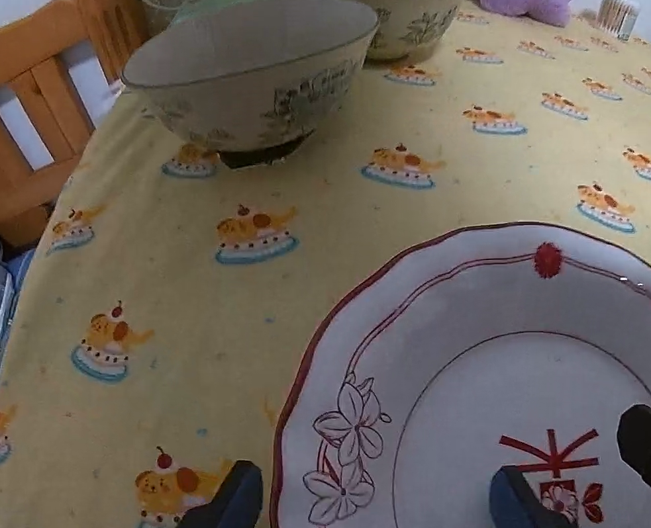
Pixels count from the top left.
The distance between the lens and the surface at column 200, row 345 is 15.2 cm.
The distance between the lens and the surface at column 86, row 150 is 25.5 cm.
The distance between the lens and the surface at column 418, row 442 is 11.5 cm.
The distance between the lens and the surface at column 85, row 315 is 16.7 cm.
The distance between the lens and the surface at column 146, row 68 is 17.9 cm.
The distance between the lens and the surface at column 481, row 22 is 36.6 cm.
